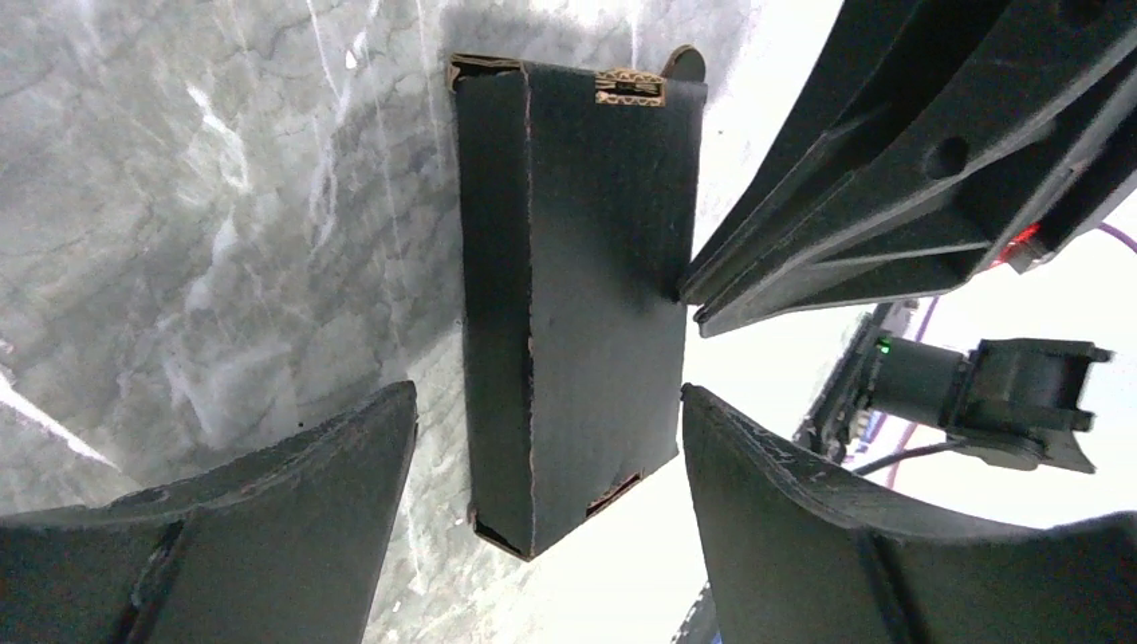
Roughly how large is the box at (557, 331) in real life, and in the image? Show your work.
Physical size: about 12.8 cm
Edges: (539, 553), (579, 70)
Size in the image = sqrt((579 - 539)^2 + (553 - 70)^2) = 485 px
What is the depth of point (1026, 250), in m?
0.159
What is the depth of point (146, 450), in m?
0.111
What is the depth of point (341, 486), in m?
0.105
